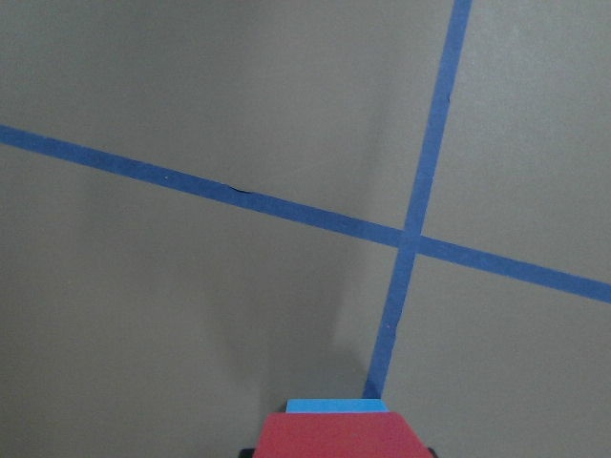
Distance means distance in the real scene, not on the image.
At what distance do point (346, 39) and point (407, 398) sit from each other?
19.8 centimetres

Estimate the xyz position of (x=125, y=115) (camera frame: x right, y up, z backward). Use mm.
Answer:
(-99, 63, -244)

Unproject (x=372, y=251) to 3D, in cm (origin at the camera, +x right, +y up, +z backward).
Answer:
(3.6, -1.1, -23.9)

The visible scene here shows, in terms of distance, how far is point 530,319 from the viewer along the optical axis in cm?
23.6

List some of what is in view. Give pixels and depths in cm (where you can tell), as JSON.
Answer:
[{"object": "blue block", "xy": [337, 406]}, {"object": "red block", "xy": [335, 435], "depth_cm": 15.1}]

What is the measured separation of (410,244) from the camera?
0.239 meters

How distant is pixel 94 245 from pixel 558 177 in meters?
0.254

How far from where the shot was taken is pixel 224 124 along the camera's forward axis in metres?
0.244

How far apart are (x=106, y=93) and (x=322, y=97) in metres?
0.119

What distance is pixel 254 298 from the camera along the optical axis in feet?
0.777

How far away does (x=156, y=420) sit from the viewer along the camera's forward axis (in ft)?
0.760

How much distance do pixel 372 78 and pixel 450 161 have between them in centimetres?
6.3

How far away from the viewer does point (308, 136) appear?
24.3cm

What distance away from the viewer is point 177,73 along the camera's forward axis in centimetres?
24.6

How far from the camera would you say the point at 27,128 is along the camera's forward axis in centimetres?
24.3
